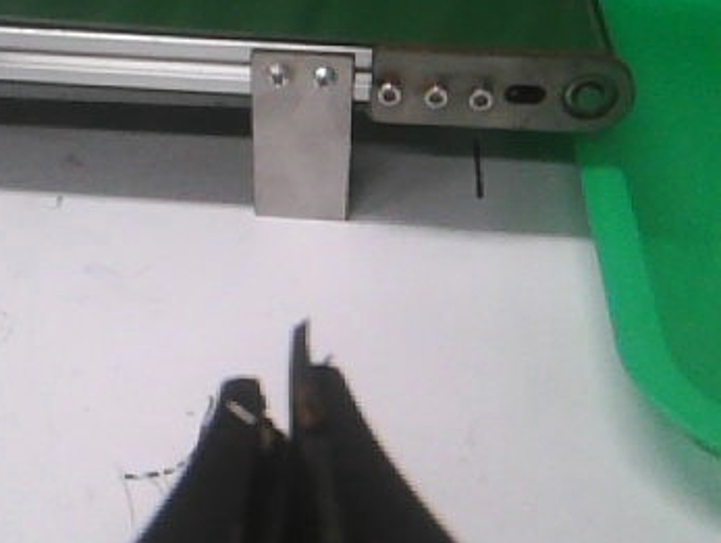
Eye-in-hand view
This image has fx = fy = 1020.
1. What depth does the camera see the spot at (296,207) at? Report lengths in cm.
36.2
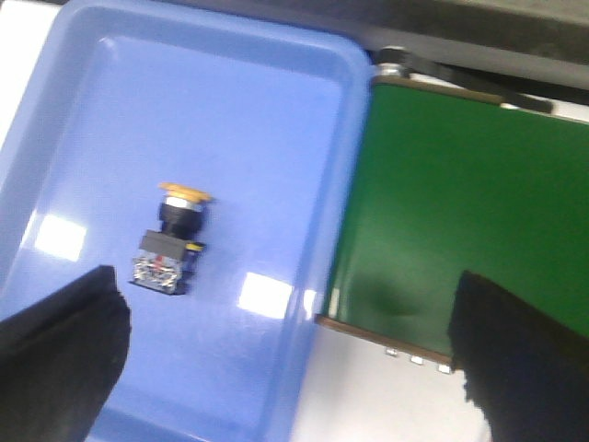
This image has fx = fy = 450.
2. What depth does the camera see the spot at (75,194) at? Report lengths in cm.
36.2
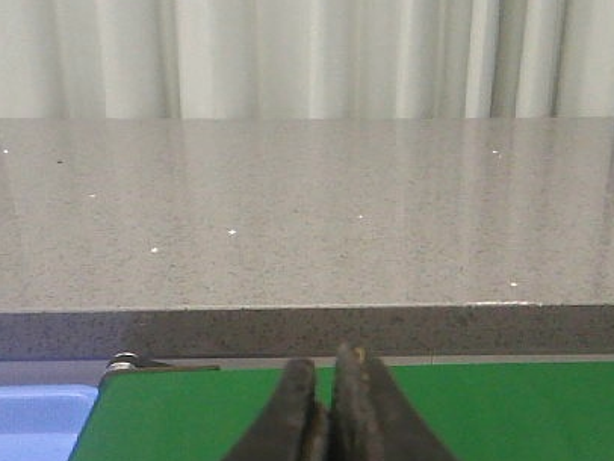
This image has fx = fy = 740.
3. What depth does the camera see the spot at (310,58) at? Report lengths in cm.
112.4
